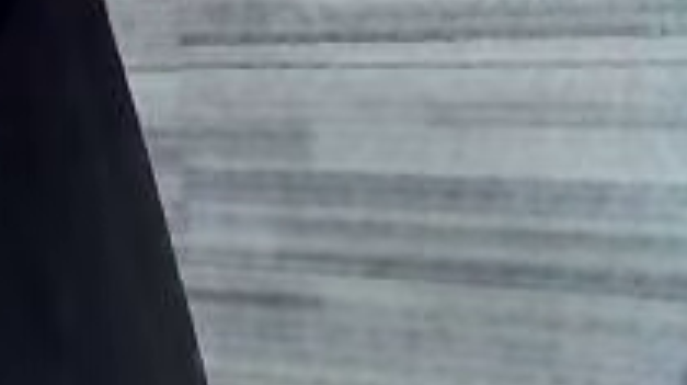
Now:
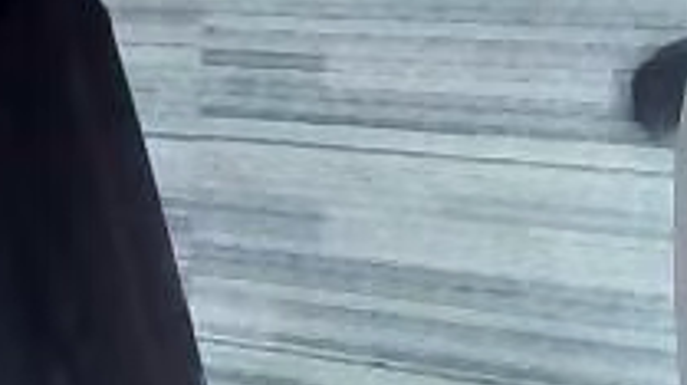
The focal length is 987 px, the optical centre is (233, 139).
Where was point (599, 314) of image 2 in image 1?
[586, 206]
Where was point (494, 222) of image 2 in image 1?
[477, 124]
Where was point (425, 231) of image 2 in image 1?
[411, 140]
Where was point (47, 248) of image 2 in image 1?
on the gripper
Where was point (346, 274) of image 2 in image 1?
[338, 189]
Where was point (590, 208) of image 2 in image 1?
[570, 103]
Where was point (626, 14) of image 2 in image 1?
out of view
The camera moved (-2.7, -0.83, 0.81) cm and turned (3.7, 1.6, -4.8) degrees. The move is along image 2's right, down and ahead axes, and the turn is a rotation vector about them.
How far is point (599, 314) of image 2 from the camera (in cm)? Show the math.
In image 1: (586, 206)
Lens distortion: small
With the camera's turn undone = (586, 206) rotated by (-3.7, -1.6, 4.8) degrees = (548, 298)
Disparity in x = 548 - 599 = -51 px
Pixels from centre = 548 - 233 = 315 px
Depth = (focal length * move right - pixels from centre * move ahead) / disparity = (987 * (-2.7) - 315 * 0.81) / (-51) = (-2664.9 - 255.15) / (-51) = -2920.05 / (-51) = 57.3 cm
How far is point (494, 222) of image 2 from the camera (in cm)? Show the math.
In image 1: (477, 124)
Lens distortion: small
With the camera's turn undone = (477, 124) rotated by (-3.7, -1.6, 4.8) degrees = (446, 207)
Disparity in x = 446 - 494 = -48 px
Pixels from centre = 446 - 233 = 213 px
Depth = (focal length * move right - pixels from centre * move ahead) / disparity = (987 * (-2.7) - 213 * 0.81) / (-48) = (-2664.9 - 172.53) / (-48) = -2837.43 / (-48) = 59.1 cm
